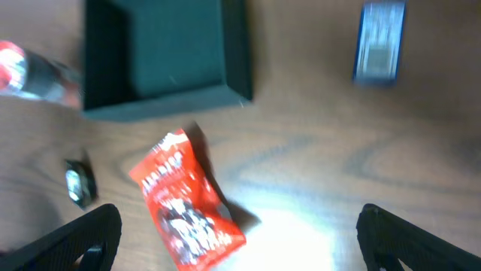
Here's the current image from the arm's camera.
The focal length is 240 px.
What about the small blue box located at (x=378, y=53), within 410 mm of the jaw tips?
Yep.
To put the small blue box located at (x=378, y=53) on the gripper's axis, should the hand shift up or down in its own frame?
Up.
